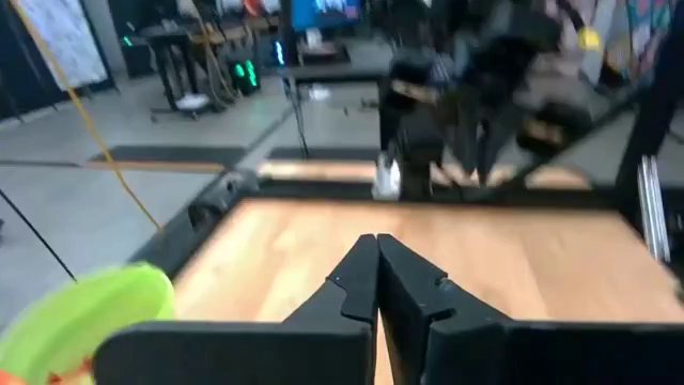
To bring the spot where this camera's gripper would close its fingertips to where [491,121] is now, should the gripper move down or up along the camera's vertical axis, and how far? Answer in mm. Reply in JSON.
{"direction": "up", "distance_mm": 86}

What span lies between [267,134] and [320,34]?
250.6cm

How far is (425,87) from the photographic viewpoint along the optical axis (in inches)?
12.81

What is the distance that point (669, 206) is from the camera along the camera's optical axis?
0.593 metres

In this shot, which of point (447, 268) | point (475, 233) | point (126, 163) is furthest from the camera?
point (126, 163)

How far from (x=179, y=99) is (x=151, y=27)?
0.923m

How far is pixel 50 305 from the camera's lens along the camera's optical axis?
0.353m

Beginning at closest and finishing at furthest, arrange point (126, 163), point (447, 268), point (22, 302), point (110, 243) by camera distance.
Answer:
point (447, 268)
point (22, 302)
point (110, 243)
point (126, 163)

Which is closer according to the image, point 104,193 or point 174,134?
point 104,193

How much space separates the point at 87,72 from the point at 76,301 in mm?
6680

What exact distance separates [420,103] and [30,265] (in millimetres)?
2622

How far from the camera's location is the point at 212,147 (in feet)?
11.396

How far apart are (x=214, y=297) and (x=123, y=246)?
2.025 metres

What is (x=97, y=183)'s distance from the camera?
294.1 cm

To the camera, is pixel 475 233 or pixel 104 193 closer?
pixel 475 233

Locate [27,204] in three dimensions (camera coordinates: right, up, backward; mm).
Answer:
(-2498, -72, -2698)

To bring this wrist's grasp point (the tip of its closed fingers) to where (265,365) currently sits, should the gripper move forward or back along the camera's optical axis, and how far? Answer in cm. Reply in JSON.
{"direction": "back", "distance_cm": 7.4}

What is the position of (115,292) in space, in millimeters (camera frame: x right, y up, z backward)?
(-263, -111, -395)

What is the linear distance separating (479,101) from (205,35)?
16.561 ft

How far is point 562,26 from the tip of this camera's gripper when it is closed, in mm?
296

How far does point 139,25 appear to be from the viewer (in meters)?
3.888

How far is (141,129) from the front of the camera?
4087 mm

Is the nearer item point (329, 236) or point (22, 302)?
point (329, 236)

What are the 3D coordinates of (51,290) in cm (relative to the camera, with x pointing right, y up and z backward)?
(-157.6, -51.0, -184.5)

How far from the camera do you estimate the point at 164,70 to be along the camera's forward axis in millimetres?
4235

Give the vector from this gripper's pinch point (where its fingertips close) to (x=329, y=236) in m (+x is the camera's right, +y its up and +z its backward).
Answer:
(-0.036, -0.053, -0.503)

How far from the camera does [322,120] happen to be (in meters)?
3.942
